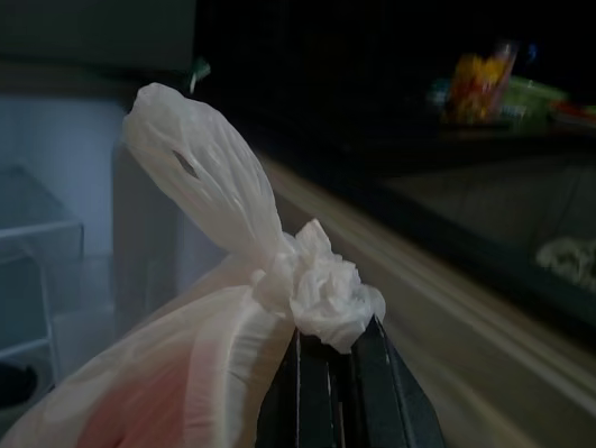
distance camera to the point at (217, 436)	0.085m.
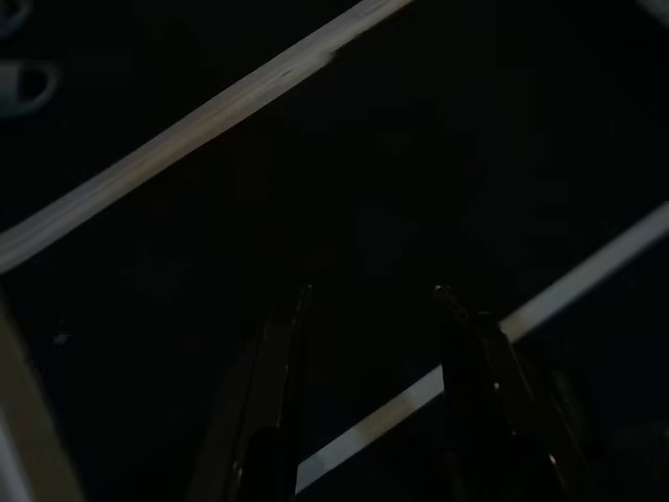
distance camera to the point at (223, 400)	0.069m.
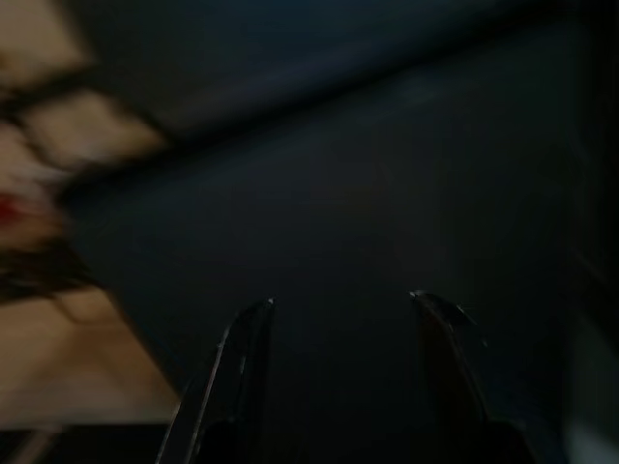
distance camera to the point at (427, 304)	0.101m.
